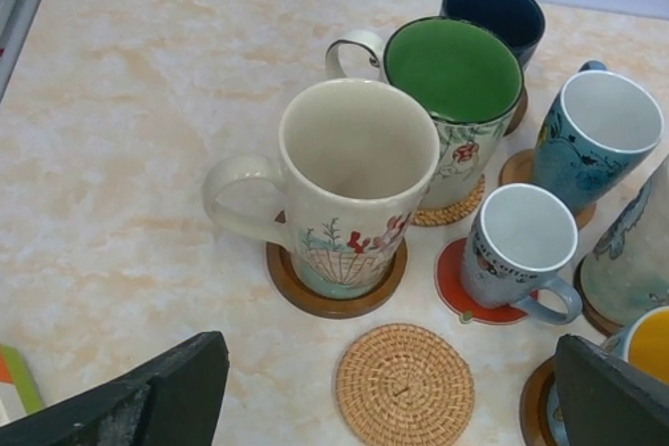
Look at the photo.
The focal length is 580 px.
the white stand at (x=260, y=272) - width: no white stand visible
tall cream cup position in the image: (x=352, y=170)
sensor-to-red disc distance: 45.3 cm
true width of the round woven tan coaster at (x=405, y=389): 10.1 cm
